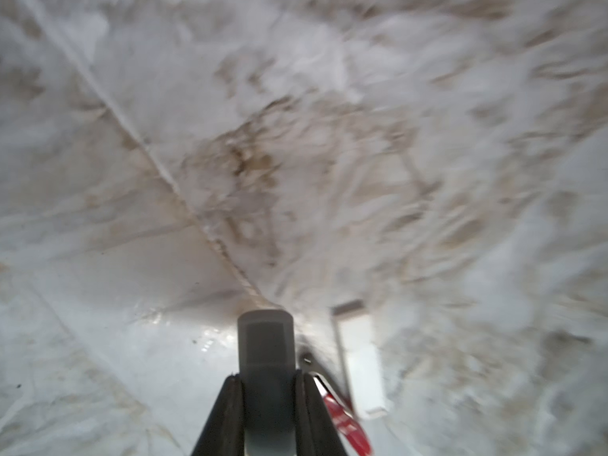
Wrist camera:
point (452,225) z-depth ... 5.8in
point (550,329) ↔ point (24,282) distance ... 10.9in
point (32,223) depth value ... 4.1in
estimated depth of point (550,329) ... 6.7in
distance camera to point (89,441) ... 4.8in
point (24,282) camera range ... 4.2in
